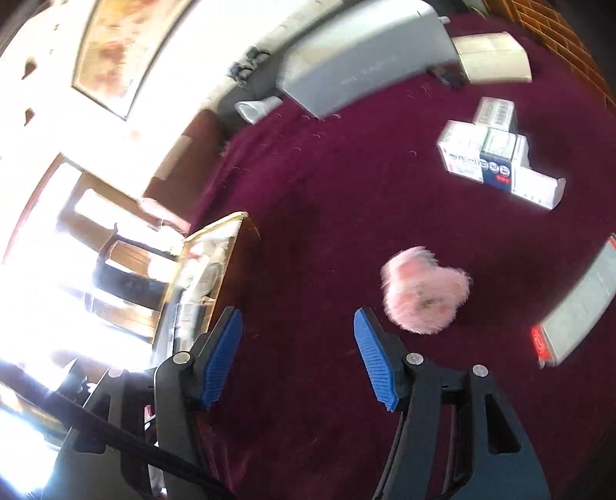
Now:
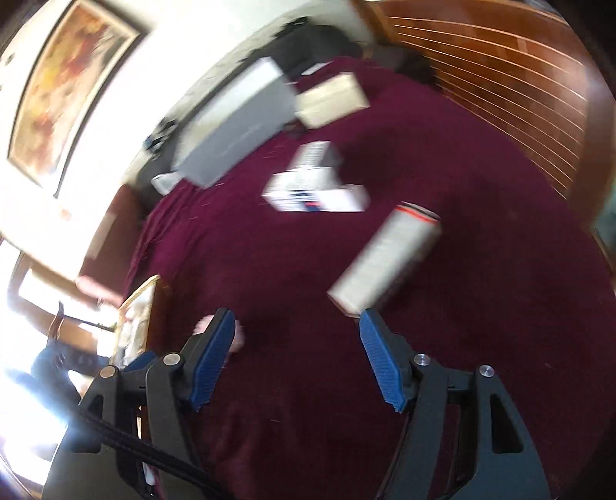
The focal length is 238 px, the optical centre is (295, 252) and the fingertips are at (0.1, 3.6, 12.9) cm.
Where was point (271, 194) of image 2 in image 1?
[449, 145]
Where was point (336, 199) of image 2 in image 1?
[533, 184]
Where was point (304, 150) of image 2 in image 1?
[484, 102]
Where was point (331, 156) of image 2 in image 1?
[515, 123]
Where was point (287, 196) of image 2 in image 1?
[473, 156]
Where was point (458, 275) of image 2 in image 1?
out of view
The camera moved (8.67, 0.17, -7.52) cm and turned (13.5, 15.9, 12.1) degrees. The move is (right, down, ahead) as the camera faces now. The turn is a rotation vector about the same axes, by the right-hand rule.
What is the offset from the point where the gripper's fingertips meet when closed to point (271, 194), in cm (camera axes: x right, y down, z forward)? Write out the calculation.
In image 1: (449, 145)
Lens distortion: too large to triangulate
Depth ≈ 27.5 cm
Right of the camera ≈ -2.9 cm
Down from the camera ≈ -6.9 cm
Offset = (right, down, depth) - fingertips = (-2.9, -6.9, 27.5) - (0.1, 3.6, 12.9) = (-3.0, -10.5, 14.6) cm
Between the fingers? no
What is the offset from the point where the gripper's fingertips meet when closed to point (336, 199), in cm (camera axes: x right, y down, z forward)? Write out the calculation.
In image 1: (533, 184)
Lens distortion: too large to triangulate
Depth ≈ 22.9 cm
Right of the camera = (x - centre x) * depth / focal length = (336 - 295) * 22.9 / 238 = 3.9 cm
Down from the camera = (y - centre y) * depth / focal length = (199 - 252) * 22.9 / 238 = -5.1 cm
Offset = (right, down, depth) - fingertips = (3.9, -5.1, 22.9) - (0.1, 3.6, 12.9) = (3.8, -8.7, 10.0) cm
Between the fingers? no
